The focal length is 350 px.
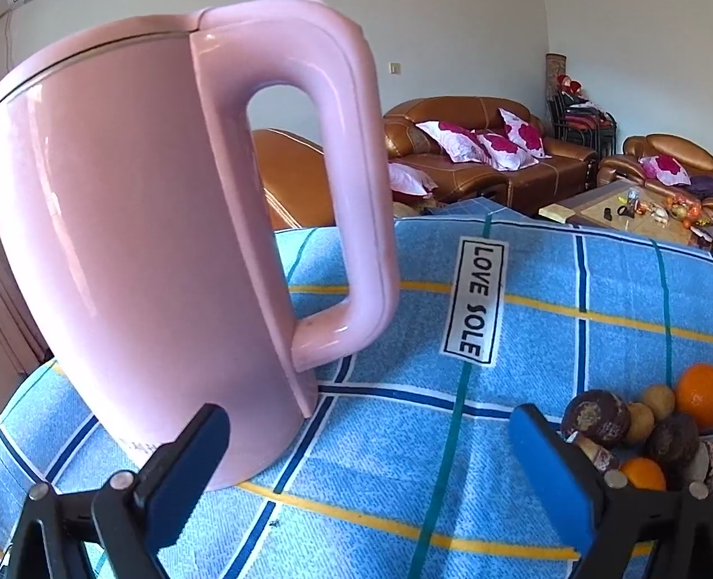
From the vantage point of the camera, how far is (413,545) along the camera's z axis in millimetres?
119

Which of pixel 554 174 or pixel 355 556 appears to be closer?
pixel 355 556

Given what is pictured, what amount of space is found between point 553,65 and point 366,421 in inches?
183.06

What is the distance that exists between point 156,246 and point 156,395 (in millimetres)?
62

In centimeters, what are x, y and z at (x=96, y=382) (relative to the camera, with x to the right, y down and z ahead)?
(-11.0, 3.7, 11.0)

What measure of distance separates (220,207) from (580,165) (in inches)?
124.82

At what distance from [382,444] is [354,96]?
0.540 ft

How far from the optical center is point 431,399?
0.19 m

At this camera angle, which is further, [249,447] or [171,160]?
[249,447]

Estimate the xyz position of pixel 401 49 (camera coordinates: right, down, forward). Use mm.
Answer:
(322, -1842, 2138)

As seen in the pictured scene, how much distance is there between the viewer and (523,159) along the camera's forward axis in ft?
6.97

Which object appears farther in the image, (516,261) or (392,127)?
(392,127)

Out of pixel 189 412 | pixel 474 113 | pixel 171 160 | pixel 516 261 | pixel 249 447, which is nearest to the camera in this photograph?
pixel 171 160

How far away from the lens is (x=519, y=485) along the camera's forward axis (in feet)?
0.45

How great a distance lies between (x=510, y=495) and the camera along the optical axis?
0.13 meters

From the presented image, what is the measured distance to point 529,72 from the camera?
294.0 cm

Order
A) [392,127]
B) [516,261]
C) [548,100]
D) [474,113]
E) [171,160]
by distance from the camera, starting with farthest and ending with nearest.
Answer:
1. [548,100]
2. [474,113]
3. [392,127]
4. [516,261]
5. [171,160]

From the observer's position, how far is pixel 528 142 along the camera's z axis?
2.40 m

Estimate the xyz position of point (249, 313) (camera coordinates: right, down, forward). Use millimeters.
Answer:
(-46, 10, 144)

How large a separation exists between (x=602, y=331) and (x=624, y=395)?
0.05 meters

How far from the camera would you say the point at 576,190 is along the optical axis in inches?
95.17

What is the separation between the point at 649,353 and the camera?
0.17m

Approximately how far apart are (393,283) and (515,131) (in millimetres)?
2913
